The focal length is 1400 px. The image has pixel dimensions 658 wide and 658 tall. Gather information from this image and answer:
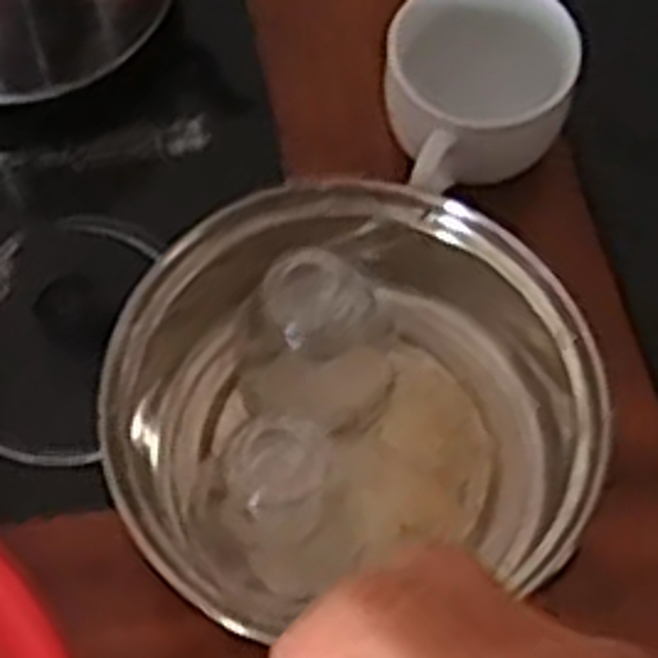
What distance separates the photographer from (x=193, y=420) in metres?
0.520

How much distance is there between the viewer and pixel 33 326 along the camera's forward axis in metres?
0.566

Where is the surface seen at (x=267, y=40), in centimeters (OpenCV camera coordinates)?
(-2.8, -13.1, 62.8)

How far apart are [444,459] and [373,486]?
2.8 cm

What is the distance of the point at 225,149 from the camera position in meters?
0.750

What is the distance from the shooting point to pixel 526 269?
19.22 inches

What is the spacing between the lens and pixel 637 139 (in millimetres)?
615

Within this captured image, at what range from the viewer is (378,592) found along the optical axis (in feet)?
0.931

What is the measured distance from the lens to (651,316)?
0.585 m

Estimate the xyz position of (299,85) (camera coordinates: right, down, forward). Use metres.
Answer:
(-0.013, -0.108, 0.612)

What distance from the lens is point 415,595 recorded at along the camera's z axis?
289 mm

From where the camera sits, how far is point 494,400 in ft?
1.723

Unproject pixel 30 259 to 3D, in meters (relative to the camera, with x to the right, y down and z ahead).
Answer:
(-0.124, -0.029, 0.579)

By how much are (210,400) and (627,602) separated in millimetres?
167

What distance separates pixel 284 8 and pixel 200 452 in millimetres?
221
